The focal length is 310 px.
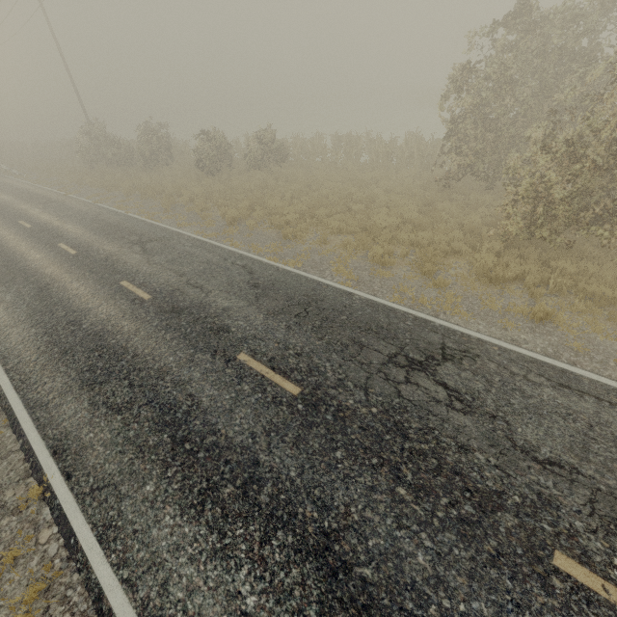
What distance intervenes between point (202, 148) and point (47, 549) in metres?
23.3

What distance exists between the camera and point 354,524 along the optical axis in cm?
415

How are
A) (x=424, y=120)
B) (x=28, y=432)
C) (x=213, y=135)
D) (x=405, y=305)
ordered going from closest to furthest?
(x=28, y=432), (x=405, y=305), (x=213, y=135), (x=424, y=120)

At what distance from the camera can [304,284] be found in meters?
9.15

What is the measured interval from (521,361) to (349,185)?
12876 mm

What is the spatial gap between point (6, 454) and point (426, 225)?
43.1 feet

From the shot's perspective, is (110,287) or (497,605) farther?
(110,287)

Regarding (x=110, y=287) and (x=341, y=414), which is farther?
(x=110, y=287)

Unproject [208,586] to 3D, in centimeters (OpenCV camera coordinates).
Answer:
(-124, 345, 382)

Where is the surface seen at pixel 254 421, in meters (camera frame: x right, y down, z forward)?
(-0.98, 2.03, 5.54)

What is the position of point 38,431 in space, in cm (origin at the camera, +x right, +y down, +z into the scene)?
(-517, 235, 590)

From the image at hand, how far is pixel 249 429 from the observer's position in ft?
17.8

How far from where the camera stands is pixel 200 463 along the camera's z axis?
5043 mm

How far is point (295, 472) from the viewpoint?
476cm

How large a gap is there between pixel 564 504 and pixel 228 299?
25.8 feet

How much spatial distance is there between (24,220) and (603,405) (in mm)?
23770

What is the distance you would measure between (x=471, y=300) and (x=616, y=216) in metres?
4.14

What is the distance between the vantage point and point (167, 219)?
50.5ft

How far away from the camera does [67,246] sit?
12898mm

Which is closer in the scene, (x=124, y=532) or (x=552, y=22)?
(x=124, y=532)

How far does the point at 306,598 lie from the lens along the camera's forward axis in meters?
3.64

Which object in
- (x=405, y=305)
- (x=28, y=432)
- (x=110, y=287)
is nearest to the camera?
(x=28, y=432)

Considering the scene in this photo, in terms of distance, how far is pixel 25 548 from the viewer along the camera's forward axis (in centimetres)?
451
